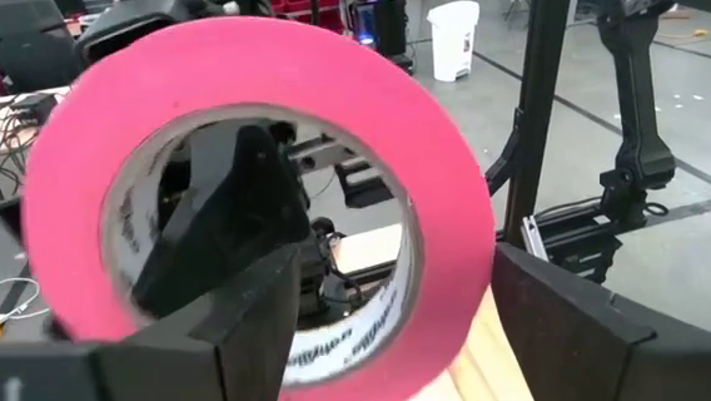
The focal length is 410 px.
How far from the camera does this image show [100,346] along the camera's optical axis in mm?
37

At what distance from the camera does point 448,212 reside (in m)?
0.100

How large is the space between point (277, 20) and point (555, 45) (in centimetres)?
50.9

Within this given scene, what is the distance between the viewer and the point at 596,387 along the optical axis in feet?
0.219

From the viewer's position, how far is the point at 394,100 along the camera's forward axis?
0.297 ft

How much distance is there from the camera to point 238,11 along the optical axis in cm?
23.6

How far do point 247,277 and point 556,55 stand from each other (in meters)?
0.537

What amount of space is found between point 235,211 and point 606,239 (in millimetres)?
784

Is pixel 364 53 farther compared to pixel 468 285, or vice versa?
pixel 468 285

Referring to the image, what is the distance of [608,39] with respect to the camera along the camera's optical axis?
2.073 ft

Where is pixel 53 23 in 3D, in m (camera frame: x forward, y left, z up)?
(2.764, 2.069, 1.214)

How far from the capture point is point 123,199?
10.5 centimetres

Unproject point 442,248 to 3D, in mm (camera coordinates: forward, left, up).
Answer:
(104, -22, -12)

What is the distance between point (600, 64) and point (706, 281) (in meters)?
2.765

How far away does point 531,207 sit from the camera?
2.113ft

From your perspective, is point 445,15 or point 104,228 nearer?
point 104,228

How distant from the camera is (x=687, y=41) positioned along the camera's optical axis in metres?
4.125

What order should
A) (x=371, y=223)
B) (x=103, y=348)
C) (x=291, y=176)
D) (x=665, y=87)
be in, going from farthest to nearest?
(x=665, y=87)
(x=371, y=223)
(x=291, y=176)
(x=103, y=348)

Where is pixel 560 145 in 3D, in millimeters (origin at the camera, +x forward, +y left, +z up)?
(2744, -1408, 375)

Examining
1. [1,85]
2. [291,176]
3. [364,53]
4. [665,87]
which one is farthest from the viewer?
[665,87]

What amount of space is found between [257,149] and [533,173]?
53.9 centimetres

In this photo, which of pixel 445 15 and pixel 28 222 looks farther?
pixel 445 15

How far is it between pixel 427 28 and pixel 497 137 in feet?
7.303
